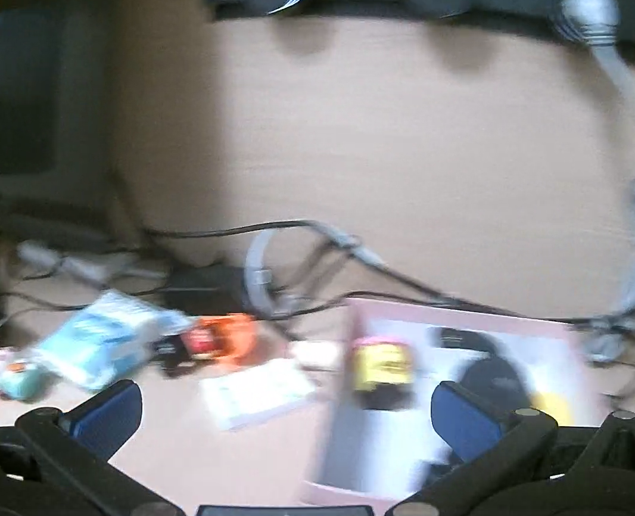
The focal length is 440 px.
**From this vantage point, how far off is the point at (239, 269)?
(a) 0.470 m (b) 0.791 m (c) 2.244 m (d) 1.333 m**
a

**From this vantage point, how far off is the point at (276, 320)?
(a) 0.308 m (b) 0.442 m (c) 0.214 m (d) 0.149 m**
b

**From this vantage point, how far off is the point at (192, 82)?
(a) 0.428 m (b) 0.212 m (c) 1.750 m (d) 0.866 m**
a

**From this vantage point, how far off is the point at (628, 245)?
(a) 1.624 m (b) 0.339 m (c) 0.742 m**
b

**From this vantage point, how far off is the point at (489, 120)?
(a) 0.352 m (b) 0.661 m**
a

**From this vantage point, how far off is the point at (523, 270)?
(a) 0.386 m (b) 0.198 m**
a

